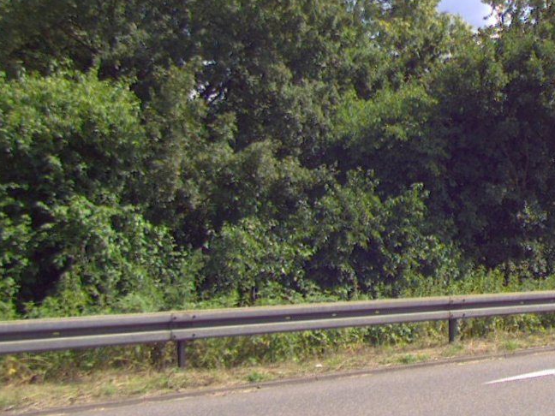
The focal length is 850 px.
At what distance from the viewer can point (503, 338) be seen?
11.7 metres

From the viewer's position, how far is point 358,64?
2264 centimetres

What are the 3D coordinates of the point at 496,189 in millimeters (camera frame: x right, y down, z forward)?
(4208, -342, 15961)

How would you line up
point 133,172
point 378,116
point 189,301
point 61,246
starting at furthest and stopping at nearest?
point 378,116 → point 133,172 → point 61,246 → point 189,301

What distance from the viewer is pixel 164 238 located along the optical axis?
15.0m

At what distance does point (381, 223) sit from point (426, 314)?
159 inches

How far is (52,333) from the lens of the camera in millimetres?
8896

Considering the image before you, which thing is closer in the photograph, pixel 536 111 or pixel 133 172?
pixel 133 172

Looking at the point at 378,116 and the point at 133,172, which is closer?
the point at 133,172

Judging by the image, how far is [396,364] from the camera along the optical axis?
1026cm

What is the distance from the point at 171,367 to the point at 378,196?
7.81 meters

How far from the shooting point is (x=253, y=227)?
14752 mm

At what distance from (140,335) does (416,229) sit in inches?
286

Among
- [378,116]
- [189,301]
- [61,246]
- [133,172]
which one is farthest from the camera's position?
[378,116]

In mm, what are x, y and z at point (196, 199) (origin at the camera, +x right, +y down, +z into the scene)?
(-1271, -142, 14168)

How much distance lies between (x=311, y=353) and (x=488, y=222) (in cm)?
719

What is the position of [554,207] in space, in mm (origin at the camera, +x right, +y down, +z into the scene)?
(5837, -9, 17334)

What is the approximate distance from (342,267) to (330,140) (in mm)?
3738

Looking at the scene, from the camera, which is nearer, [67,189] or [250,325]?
[250,325]

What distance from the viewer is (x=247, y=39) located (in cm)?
2049

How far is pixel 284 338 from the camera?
10915 mm

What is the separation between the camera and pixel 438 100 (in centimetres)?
1674

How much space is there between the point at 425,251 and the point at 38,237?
679 cm
